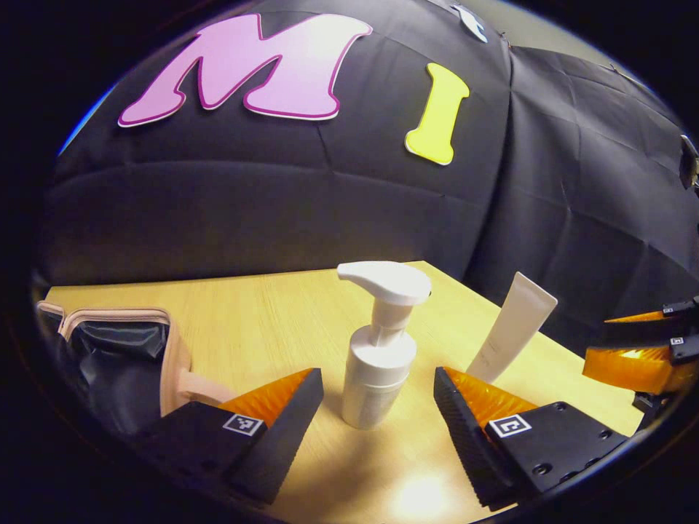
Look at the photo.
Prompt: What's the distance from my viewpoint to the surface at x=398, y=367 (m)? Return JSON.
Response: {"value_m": 0.119}

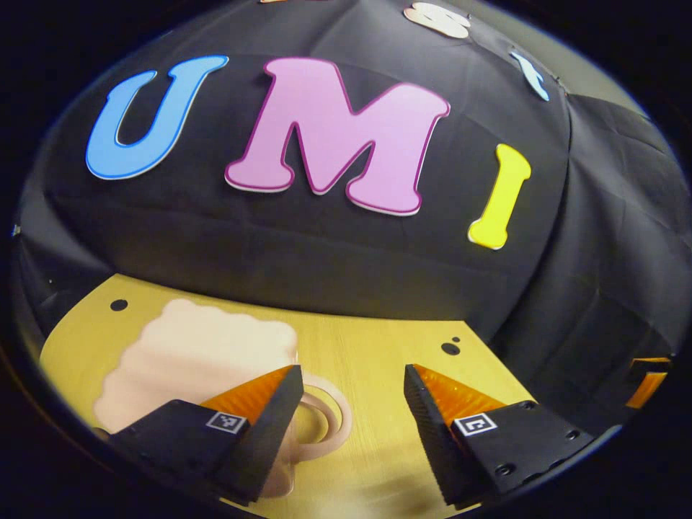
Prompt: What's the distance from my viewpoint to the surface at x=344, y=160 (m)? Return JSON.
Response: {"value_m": 0.381}

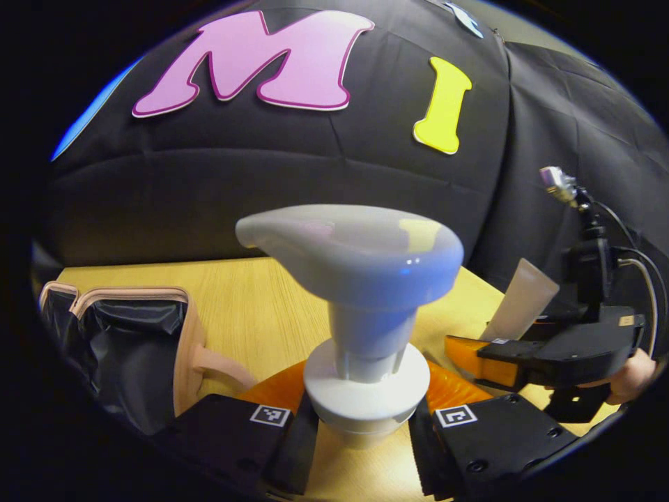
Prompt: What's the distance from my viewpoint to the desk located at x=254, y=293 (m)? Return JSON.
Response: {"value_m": 0.356}

